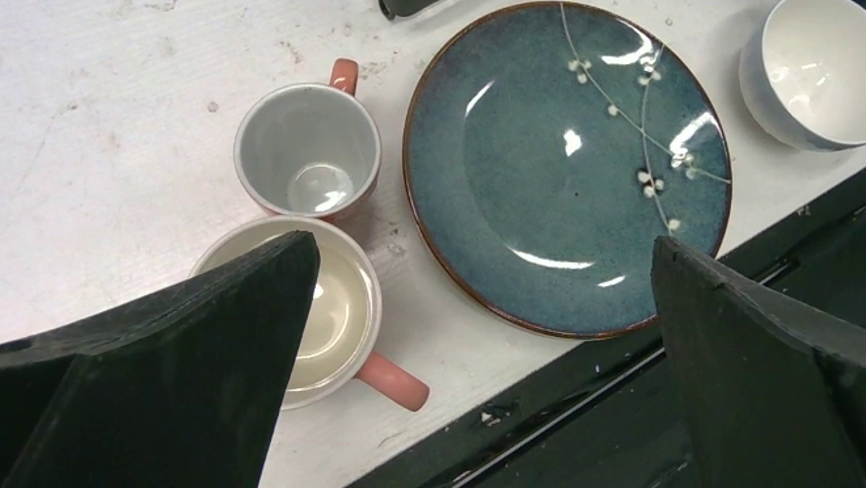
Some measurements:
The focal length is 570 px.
Is the tool tip left of the pink mug?
Options: Yes | No
=> No
To get my fingers lined up with the teal plate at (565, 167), which way and how far do I move sideways?
Options: 1.7 in right | 1.7 in left
=> 1.7 in right
Measure the gap from the fingertips to the white bowl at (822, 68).
Options: 10.7 in | 7.3 in | 5.0 in | 15.6 in
=> 15.6 in
